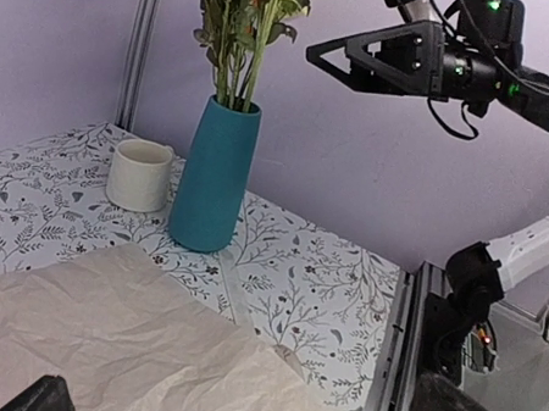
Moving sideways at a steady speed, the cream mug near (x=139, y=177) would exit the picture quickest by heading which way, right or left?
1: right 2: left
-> 2
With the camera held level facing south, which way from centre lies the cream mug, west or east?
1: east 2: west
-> 1
